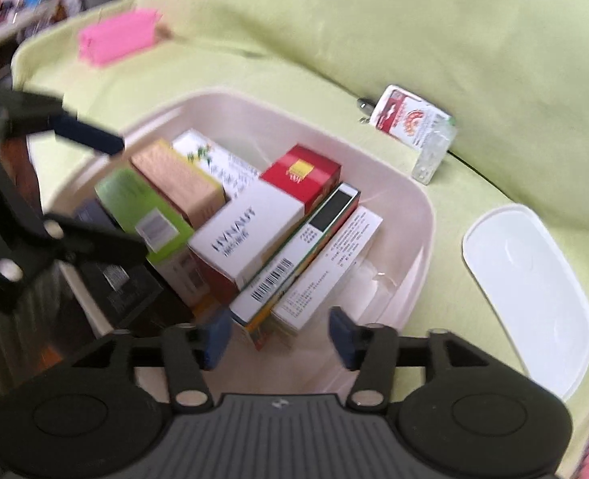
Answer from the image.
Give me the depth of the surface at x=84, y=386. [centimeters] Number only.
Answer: 4.9
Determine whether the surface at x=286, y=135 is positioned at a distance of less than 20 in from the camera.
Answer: Yes.
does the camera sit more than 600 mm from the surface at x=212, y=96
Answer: No.
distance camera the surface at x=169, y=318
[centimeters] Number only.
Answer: 21.2
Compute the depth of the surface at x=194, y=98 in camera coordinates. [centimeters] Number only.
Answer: 28.2
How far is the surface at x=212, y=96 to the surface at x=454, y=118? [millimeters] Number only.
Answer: 368
